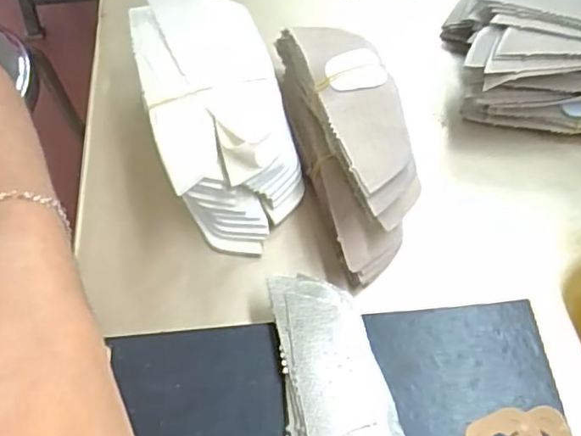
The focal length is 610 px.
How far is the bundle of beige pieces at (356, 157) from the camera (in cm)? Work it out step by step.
Endpoints: (292, 28), (369, 285)
Actual size ≈ 19.3 cm
Size in the image = √((369 − 292)² + (285 − 28)²) = 268 px
Distance = focal length × actual size / size in the image = 610 × 19.3 / 268 = 43.9 cm
